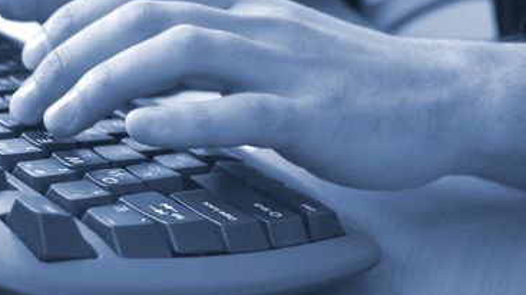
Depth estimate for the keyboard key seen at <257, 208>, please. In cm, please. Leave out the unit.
35.2
